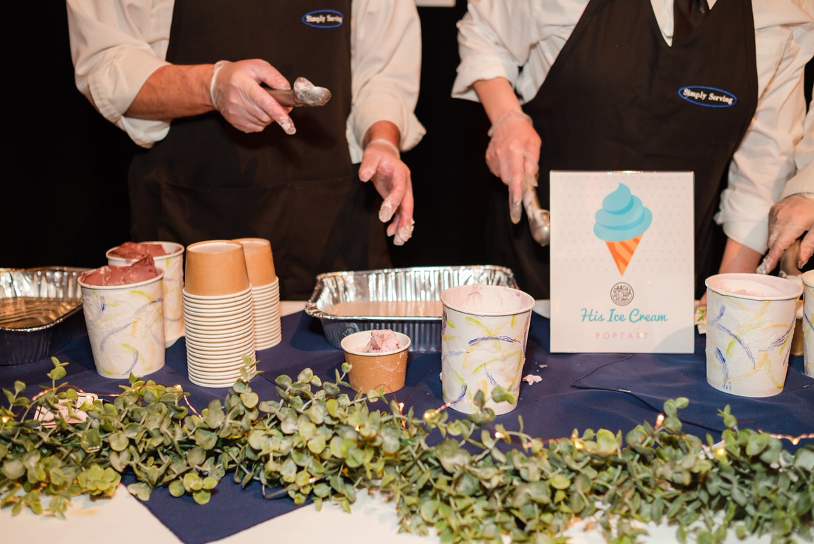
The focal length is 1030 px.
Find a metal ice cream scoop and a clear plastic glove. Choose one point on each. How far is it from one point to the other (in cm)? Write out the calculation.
Metal ice cream scoop: at (536, 212), depth: about 147.5 cm
Clear plastic glove: at (513, 155), depth: about 166.6 cm
Offset in the image plane: about 10.4 cm
Depth offset = 166.6 - 147.5 = 19.1 cm
Total distance = sqrt(offset in the image plane^2 + depth offset^2) = sqrt(10.4^2 + 19.1^2) = 21.7 cm
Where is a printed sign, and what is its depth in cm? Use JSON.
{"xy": [622, 261], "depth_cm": 141.1}
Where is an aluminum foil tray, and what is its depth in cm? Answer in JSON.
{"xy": [393, 300], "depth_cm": 163.0}
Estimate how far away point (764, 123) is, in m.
1.756
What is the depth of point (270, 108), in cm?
156.7
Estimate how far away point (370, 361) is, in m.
1.275
